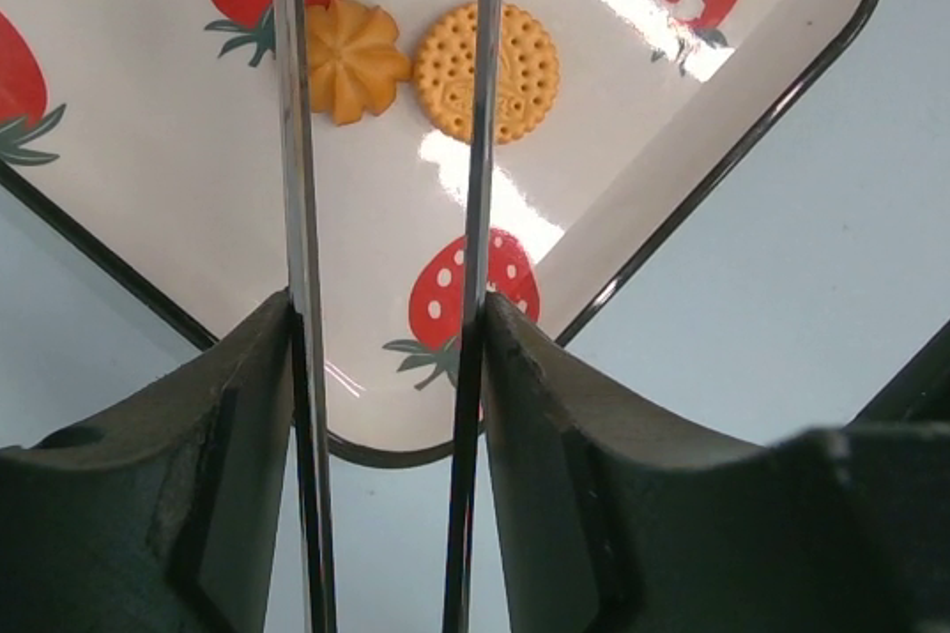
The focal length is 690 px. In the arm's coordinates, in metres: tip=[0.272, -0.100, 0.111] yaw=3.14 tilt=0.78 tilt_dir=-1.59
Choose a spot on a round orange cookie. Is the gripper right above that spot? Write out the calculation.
Round orange cookie: at (443, 68)
Spot straight below the gripper: (385, 250)
Offset right in the picture ~ 0.019 m
Offset up in the picture ~ 0.062 m
Picture right, in the arm's axes = (cos(yaw), sin(yaw)) = (cos(3.14), sin(3.14)) = (-1.000, 0.002)
Picture up, in the arm's axes = (-sin(yaw), cos(yaw)) = (-0.002, -1.000)
Move = offset right * picture right + offset up * picture up = 0.019 * (-1.000, 0.002) + 0.062 * (-0.002, -1.000) = (-0.019, -0.062) m
Target = tip + move = (0.272, -0.100) + (-0.019, -0.062) = (0.253, -0.162) m
Length of the move = sqrt((-0.019)**2 + (-0.062)**2) = 0.065 m
Lined up (within 0.02 m)? 0.065 >= 0.02, so no
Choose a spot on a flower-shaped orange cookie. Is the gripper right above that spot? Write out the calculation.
Flower-shaped orange cookie: at (356, 62)
Spot straight below the gripper: (385, 250)
Offset right in the picture ~ -0.009 m
Offset up in the picture ~ 0.064 m
Picture right, in the arm's axes = (cos(yaw), sin(yaw)) = (cos(3.14), sin(3.14)) = (-1.000, 0.002)
Picture up, in the arm's axes = (-sin(yaw), cos(yaw)) = (-0.002, -1.000)
Move = offset right * picture right + offset up * picture up = -0.009 * (-1.000, 0.002) + 0.064 * (-0.002, -1.000) = (0.009, -0.064) m
Target = tip + move = (0.272, -0.100) + (0.009, -0.064) = (0.281, -0.164) m
Length of the move = sqrt(0.009**2 + (-0.064)**2) = 0.065 m
Lined up (within 0.02 m)? 0.065 >= 0.02, so no
